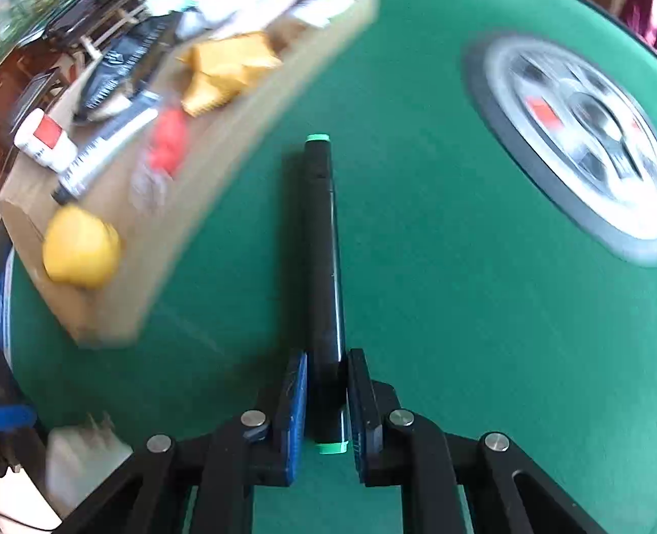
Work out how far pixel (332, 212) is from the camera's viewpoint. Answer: 5.2 inches
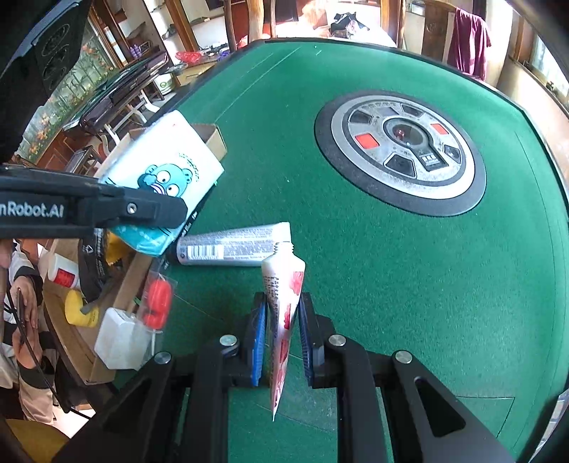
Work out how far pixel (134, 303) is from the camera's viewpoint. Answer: 6.8 inches
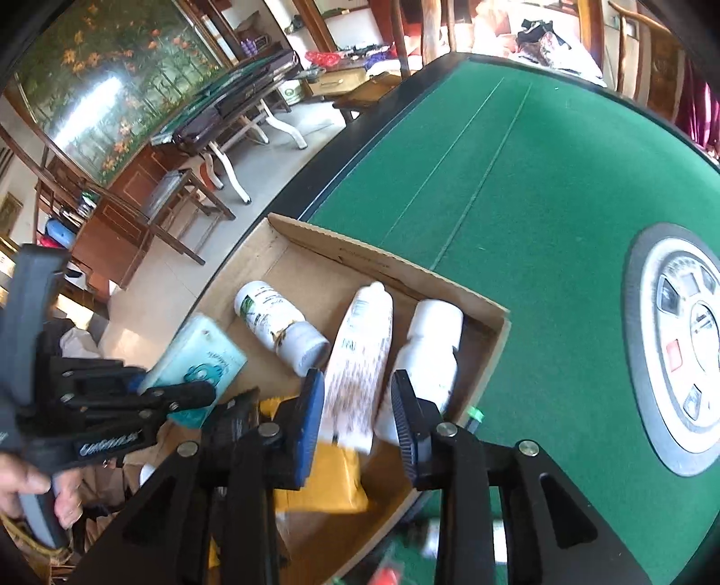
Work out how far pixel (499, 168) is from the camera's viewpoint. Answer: 8.6 inches
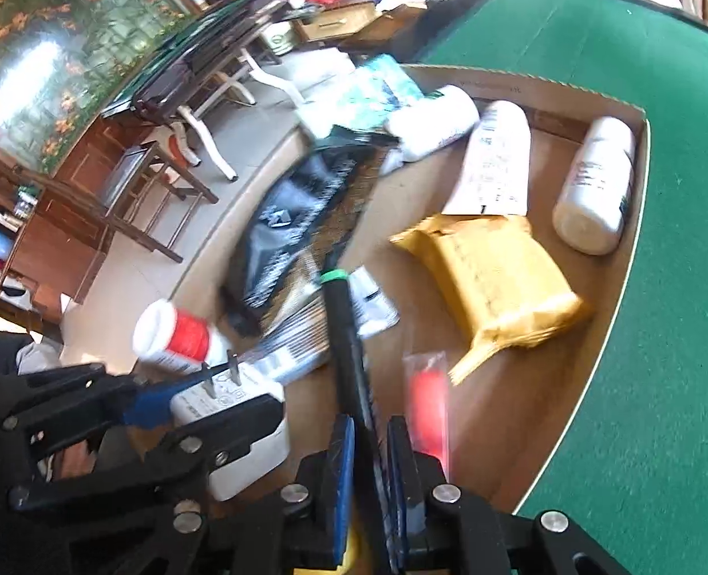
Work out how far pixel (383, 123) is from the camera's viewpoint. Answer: 7.6 inches
